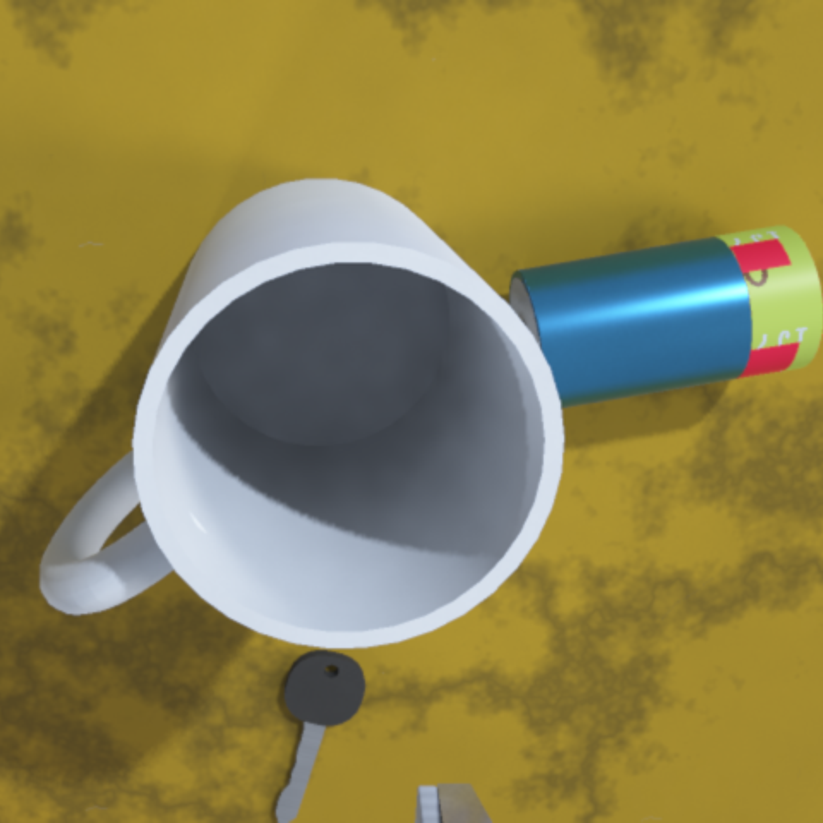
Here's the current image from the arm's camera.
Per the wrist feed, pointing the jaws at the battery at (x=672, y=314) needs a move up.
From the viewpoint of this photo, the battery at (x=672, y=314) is 230 mm away.
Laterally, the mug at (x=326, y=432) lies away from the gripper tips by 22 mm to the right.
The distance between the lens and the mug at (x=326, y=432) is 266 mm.
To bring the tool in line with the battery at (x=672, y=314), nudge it right.
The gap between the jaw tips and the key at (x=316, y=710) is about 166 mm.
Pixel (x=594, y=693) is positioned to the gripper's right.
